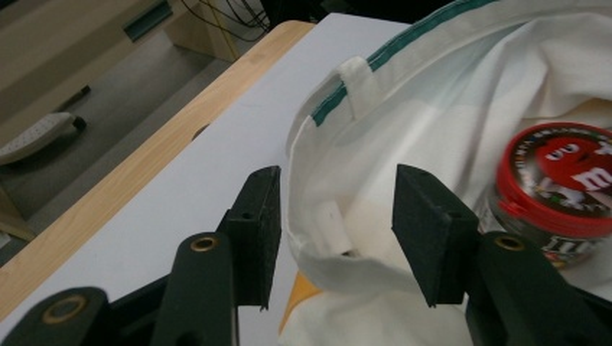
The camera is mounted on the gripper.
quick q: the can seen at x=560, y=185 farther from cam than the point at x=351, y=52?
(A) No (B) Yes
(A)

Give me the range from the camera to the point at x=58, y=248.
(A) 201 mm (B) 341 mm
(B)

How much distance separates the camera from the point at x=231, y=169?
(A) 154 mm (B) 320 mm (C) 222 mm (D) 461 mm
(B)

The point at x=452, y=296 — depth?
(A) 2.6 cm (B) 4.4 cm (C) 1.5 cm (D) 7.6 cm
(D)

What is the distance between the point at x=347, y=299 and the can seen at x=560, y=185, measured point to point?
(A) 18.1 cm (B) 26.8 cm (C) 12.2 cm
(C)

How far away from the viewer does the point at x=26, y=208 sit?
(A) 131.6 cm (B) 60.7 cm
(A)

